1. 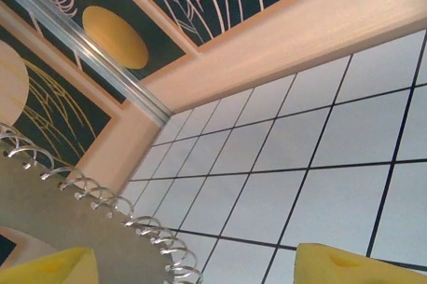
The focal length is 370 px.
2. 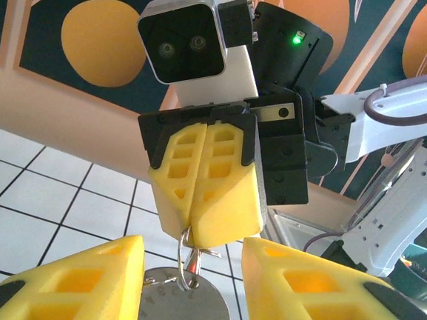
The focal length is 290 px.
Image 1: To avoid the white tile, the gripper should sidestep left.
